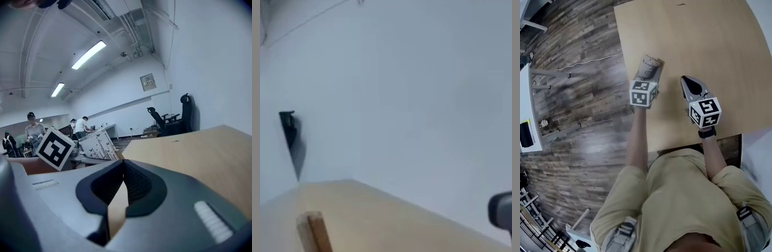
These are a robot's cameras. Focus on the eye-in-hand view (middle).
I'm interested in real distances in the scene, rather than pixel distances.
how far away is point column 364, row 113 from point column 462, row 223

about 79.6 cm

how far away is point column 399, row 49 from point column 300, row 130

about 97.3 cm

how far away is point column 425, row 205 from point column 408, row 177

about 16.4 cm

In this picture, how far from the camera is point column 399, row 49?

about 107.3 cm

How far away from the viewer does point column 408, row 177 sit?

about 89.7 cm

